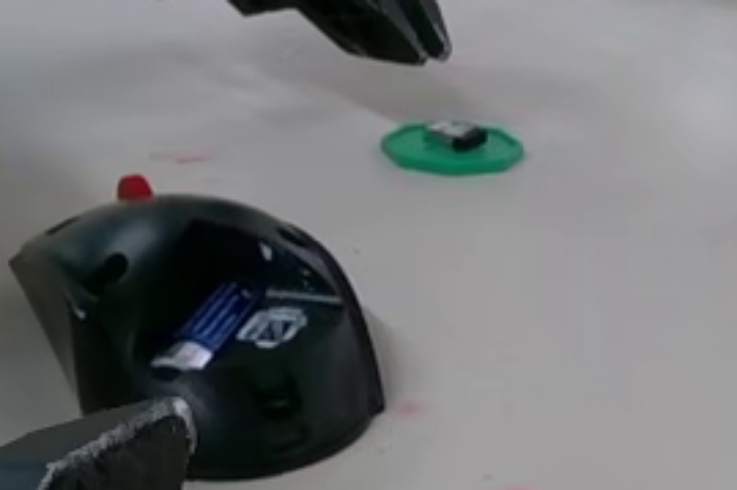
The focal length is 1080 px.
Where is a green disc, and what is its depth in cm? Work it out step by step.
Position in the image: (423, 146)
Edges: (384, 149), (521, 149)
Span in pixels = 521 - 384 = 137 px
Actual span ~ 4.6 cm
Depth = focal length * actual span / span in pixels = 1080 * 4.6 / 137 = 36.3 cm
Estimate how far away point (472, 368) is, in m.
0.238
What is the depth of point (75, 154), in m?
0.345
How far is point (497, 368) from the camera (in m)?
0.239
